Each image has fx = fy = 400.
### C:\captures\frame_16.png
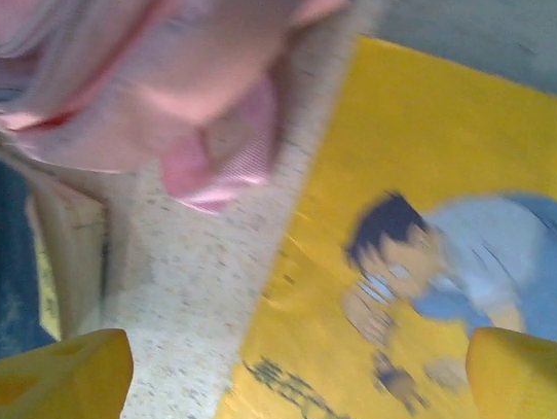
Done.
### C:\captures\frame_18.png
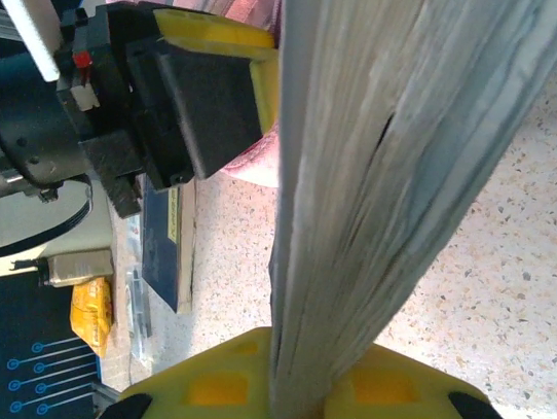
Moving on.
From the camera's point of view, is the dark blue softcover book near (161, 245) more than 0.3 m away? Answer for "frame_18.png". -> Yep.
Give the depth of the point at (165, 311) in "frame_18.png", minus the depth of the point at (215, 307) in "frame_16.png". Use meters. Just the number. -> 0.295
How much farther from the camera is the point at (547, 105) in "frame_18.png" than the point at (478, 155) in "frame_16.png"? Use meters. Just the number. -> 0.048
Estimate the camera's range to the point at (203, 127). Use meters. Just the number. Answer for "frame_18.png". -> 0.168
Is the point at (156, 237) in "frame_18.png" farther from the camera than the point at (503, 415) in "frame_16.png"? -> Yep.
